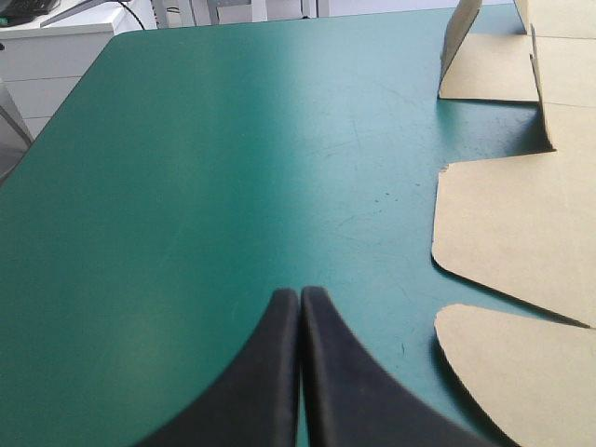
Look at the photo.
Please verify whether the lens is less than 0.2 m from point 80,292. no
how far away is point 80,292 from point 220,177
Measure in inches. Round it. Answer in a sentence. Point 80,292 lies at a distance from point 220,177 of about 6 in.
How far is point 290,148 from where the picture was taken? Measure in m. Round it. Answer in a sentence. Point 290,148 has a depth from the camera of 0.47 m.
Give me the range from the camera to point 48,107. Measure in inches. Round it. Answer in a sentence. Along the camera's viewing axis, point 48,107 is 60 in out.
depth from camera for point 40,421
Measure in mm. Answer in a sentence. Seen from the camera, point 40,421 lies at a depth of 278 mm.
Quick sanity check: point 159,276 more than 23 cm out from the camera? yes
